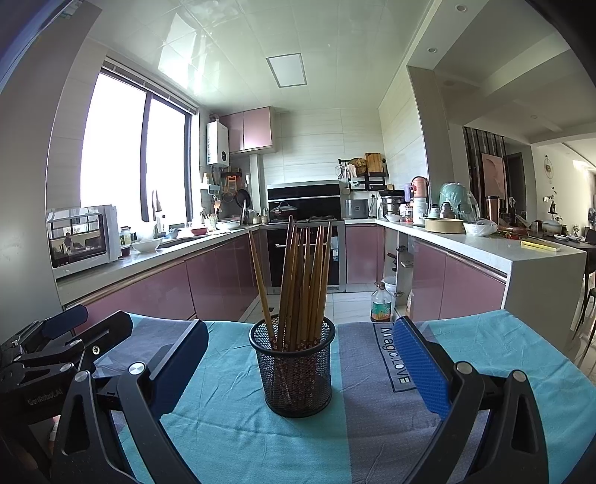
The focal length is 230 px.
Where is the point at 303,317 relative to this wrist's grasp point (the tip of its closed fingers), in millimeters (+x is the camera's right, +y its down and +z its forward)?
(4, 30, 120)

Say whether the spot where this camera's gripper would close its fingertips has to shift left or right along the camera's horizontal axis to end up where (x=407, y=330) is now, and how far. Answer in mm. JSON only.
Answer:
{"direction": "right", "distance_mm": 47}

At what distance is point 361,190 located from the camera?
2.68 meters

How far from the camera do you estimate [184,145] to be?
202.4cm

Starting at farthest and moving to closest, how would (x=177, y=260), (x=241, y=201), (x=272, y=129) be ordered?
(x=241, y=201) > (x=272, y=129) > (x=177, y=260)

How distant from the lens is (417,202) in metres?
1.55

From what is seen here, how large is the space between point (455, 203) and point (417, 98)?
93.0 cm

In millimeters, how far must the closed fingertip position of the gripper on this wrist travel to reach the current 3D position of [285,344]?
126

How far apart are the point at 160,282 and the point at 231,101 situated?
7.357 feet

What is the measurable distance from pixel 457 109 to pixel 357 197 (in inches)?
76.95

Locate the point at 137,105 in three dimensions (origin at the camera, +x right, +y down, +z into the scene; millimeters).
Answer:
(-1319, -1240, 1191)

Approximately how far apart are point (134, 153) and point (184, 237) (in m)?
0.84

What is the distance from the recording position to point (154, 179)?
5.342 feet

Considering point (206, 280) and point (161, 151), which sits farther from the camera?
point (161, 151)

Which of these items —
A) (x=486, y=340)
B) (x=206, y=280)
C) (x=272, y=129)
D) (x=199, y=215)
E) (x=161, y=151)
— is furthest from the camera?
(x=272, y=129)

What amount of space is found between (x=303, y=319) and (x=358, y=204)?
2.24 meters

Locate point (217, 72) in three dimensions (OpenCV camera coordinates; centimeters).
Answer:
(-72.7, -164.1, 144.0)

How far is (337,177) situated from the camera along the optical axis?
2695mm

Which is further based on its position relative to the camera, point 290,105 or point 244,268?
point 290,105

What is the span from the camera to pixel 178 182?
2009 mm

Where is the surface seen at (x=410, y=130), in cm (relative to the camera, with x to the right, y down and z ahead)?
(97.7, -111.1, 161.4)

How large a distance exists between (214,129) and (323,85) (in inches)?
50.95

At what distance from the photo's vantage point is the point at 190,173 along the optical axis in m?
2.14

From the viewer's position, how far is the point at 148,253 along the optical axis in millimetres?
955

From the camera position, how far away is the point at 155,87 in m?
1.26

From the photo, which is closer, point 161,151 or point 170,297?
point 170,297

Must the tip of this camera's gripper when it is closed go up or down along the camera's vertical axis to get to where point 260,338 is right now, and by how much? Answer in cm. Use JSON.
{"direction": "down", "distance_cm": 5.3}
